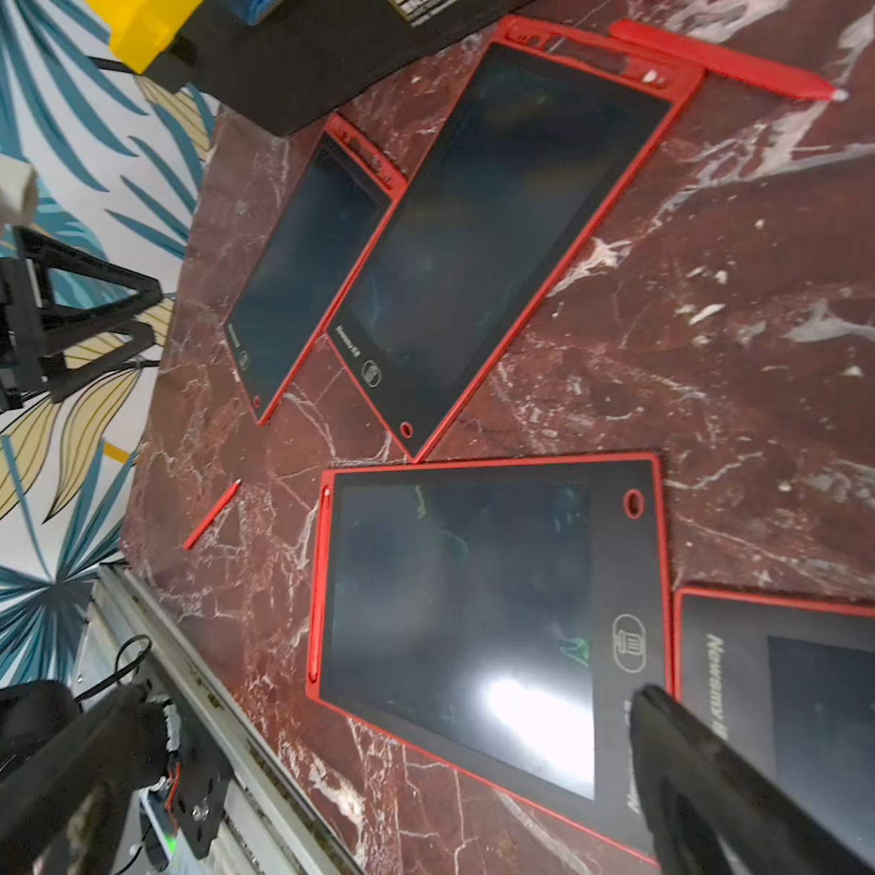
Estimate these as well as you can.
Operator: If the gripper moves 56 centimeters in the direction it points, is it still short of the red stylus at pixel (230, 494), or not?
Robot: Nope
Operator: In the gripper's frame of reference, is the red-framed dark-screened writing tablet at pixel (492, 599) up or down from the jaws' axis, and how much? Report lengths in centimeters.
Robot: Shift 9.2 centimeters down.
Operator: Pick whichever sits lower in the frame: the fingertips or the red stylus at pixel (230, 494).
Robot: In the frame, the fingertips appear lower than the red stylus at pixel (230, 494).
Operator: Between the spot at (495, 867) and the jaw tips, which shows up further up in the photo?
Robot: In the photo, the jaw tips appear further up.
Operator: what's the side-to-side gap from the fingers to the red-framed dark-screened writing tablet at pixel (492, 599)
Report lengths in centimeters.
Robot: I'd say 5.4 centimeters to the right.
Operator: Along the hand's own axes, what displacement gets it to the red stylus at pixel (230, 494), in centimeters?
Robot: Go 14.3 centimeters to the left, 16.3 centimeters down and 31.8 centimeters forward.
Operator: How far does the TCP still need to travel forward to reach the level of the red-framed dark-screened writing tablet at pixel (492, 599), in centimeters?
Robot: Around 12.3 centimeters to go.
